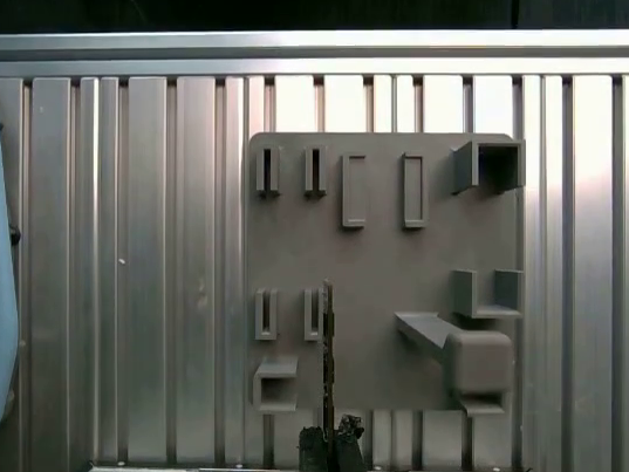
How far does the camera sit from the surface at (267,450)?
36.3 centimetres
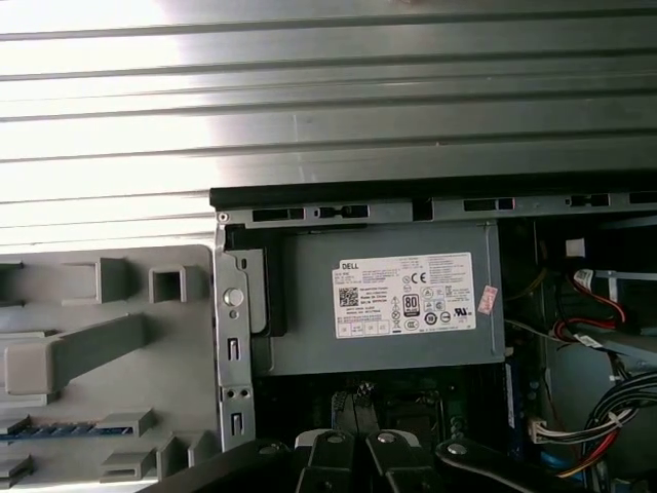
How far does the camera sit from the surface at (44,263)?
37.0 centimetres
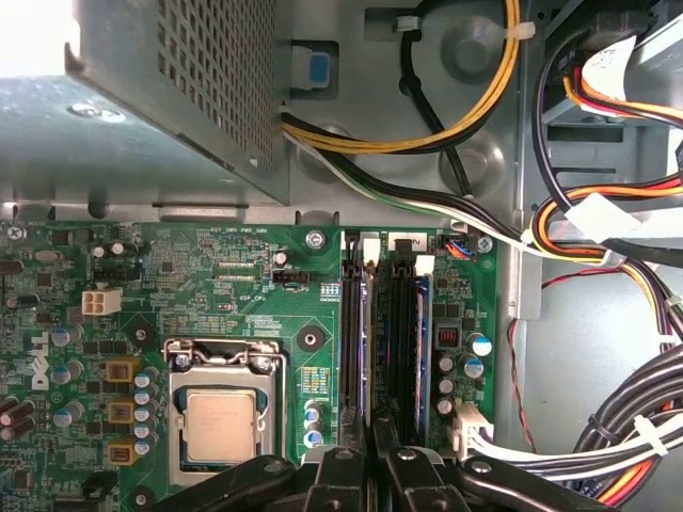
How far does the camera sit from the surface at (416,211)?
18.7 centimetres
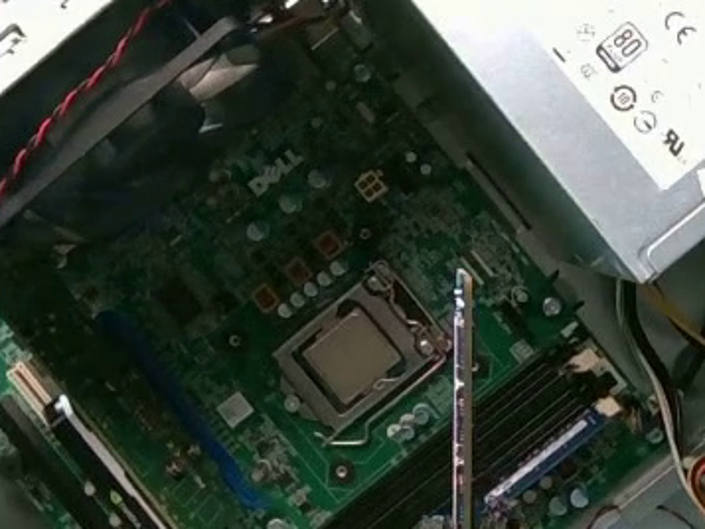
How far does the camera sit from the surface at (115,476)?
28.8 centimetres
